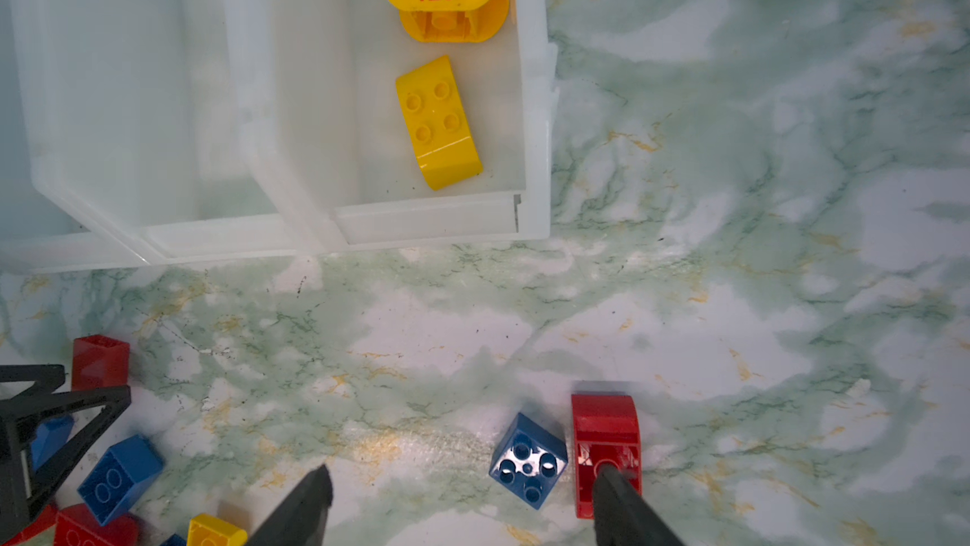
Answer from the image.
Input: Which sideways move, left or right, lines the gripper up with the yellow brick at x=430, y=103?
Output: left
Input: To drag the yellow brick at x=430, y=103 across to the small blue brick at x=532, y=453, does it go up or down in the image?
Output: down
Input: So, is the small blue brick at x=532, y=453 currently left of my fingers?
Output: no
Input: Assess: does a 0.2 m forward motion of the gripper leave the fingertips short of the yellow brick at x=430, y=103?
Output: no
